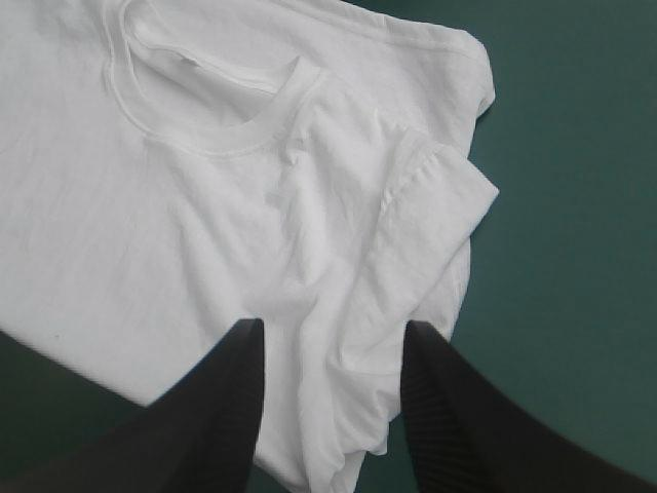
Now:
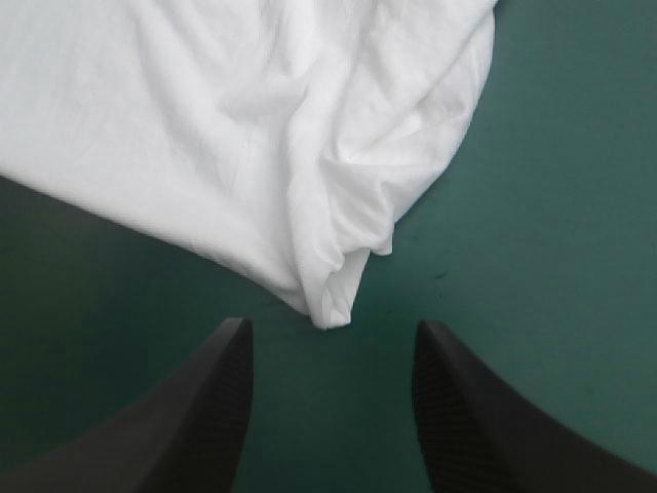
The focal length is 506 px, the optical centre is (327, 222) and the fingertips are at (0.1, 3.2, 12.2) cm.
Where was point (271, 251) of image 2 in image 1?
[283, 445]
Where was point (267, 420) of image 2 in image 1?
out of view
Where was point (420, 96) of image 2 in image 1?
[409, 310]
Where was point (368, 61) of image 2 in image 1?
[367, 275]
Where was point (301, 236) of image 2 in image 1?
[308, 437]
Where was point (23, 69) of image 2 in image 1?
[84, 266]
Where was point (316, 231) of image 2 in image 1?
[322, 432]
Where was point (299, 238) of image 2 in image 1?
[307, 439]
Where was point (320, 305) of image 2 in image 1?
out of view
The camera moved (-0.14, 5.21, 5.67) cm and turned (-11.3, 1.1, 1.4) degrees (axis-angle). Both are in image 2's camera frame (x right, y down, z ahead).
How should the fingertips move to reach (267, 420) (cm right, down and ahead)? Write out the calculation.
In image 1: out of view, so can't triangulate
Depth by eye ≈ 25.3 cm
Right of the camera = (x - centre x) × depth / focal length = (267 - 327) × 25.3 / 506 = -3.0 cm
Down from the camera = (y - centre y) × depth / focal length = (420 - 222) × 25.3 / 506 = 9.9 cm
Offset = (right, down, depth) - fingertips = (-3.0, 9.9, 25.3) - (0.1, 3.2, 12.2) = (-3.1, 6.7, 13.1) cm
Between the fingers? no
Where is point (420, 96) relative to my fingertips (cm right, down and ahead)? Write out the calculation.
In image 1: (409, 310)
Lens distortion: small
Without the rotation = (409, 310) rotated by (11.3, -1.1, -1.4) degrees = (399, 207)
Disparity in y = 207 - 96 = 111 px
Pixels from centre = 207 - 222 = -15 px
Depth = (focal length × move down - pixels from centre × move ahead) / disparity = (506 × 5.21 - (-15) × 5.67) / 111 = (2636.26 - (-85.05)) / 111 = 2721.31 / 111 = 24.5 cm
Right of the camera = (x - centre x) × depth / focal length = (420 - 327) × 24.5 / 506 = 4.5 cm
Down from the camera = (y - centre y) × depth / focal length = (96 - 222) × 24.5 / 506 = -6.1 cm
Offset = (right, down, depth) - fingertips = (4.5, -6.1, 24.5) - (0.1, 3.2, 12.2) = (4.4, -9.3, 12.3) cm
Between the fingers? no
